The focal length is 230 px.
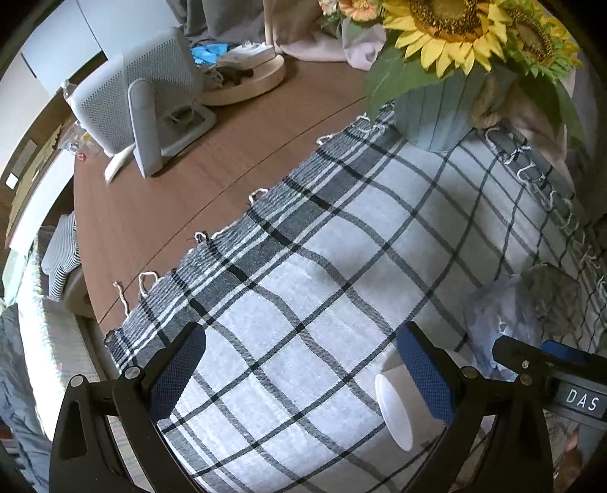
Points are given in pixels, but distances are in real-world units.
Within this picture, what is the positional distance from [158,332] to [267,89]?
0.384 metres

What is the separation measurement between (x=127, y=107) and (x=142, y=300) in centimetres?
22.7

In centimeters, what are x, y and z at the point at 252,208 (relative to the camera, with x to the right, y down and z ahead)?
(-5.0, -5.1, 23.6)

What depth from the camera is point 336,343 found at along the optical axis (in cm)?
18.7

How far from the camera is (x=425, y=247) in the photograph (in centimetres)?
20.6

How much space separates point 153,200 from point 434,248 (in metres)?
0.345

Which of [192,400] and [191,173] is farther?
[191,173]

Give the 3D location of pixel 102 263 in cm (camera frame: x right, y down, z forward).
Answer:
(-28.3, 0.8, 24.3)

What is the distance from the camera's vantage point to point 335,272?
0.206 meters

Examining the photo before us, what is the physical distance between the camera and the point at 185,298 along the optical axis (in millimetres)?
211

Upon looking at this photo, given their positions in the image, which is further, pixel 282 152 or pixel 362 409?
pixel 282 152

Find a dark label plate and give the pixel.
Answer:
(581, 399)

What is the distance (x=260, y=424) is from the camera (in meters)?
0.168

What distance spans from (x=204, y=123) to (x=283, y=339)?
321mm

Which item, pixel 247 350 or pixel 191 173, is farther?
pixel 191 173

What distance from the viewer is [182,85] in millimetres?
199

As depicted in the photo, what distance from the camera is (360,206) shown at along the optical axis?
0.226 meters

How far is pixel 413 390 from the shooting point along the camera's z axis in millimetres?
119
